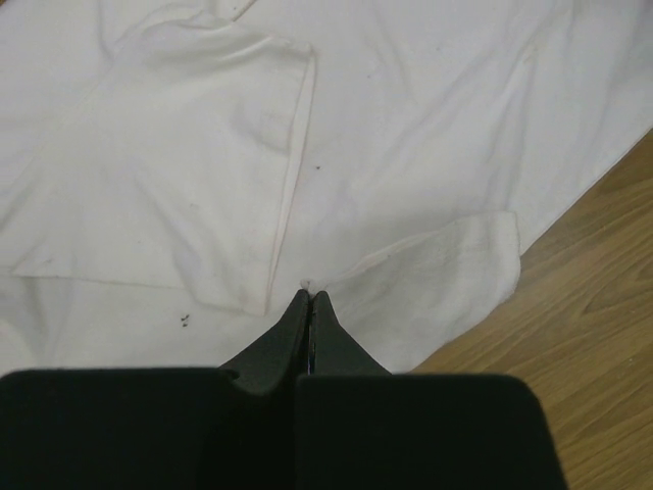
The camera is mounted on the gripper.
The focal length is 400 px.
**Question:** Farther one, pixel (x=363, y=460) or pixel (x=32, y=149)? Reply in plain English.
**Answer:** Ranking pixel (x=363, y=460) and pixel (x=32, y=149) by depth, the farther comes out as pixel (x=32, y=149).

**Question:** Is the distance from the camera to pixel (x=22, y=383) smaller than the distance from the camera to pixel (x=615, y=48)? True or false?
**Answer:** True.

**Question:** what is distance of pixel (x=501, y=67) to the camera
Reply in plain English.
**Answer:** The depth of pixel (x=501, y=67) is 26.9 centimeters.

